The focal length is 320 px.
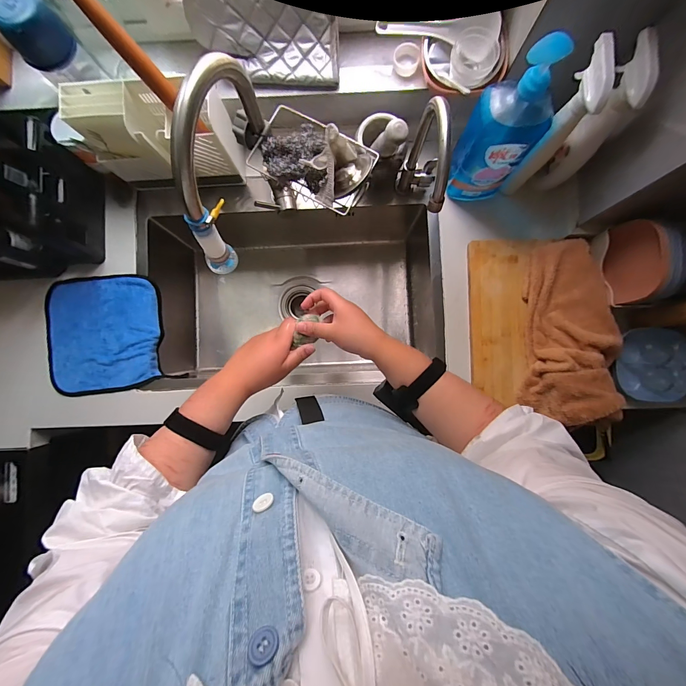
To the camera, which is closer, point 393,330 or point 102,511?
point 102,511

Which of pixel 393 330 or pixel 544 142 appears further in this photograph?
pixel 393 330

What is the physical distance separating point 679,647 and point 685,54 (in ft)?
2.241

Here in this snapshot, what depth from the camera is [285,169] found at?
45.5 cm

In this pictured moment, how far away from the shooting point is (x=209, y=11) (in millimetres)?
511

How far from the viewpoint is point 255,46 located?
1.826ft

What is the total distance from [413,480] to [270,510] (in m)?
0.101

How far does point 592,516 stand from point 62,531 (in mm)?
454

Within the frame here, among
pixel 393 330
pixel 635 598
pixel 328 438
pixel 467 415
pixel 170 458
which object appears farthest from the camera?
pixel 393 330

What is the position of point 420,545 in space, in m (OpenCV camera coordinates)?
(0.046, 0.119, 0.187)

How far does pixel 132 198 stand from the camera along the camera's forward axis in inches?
26.86

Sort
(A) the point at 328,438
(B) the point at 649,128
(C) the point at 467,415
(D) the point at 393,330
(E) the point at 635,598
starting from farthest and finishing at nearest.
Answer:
1. (D) the point at 393,330
2. (B) the point at 649,128
3. (C) the point at 467,415
4. (A) the point at 328,438
5. (E) the point at 635,598

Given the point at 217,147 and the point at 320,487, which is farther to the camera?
the point at 217,147

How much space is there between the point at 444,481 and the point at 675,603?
0.392ft

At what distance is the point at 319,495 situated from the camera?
0.213 metres

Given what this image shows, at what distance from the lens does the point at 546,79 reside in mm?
430

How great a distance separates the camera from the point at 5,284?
2.230 ft

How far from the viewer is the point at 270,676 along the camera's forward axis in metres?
0.147

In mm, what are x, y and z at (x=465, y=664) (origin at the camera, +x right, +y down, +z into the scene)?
(55, 145, 143)

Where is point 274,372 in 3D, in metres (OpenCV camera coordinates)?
(-0.098, 0.042, 0.453)

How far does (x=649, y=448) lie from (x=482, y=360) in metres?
0.500

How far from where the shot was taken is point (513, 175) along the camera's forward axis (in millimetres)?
607

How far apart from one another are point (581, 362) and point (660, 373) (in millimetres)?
168
